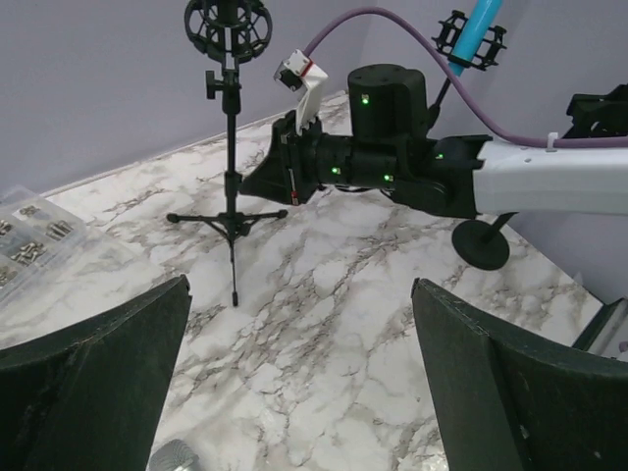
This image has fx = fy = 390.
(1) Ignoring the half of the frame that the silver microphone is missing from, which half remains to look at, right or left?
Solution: left
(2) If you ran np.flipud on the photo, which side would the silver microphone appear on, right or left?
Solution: left
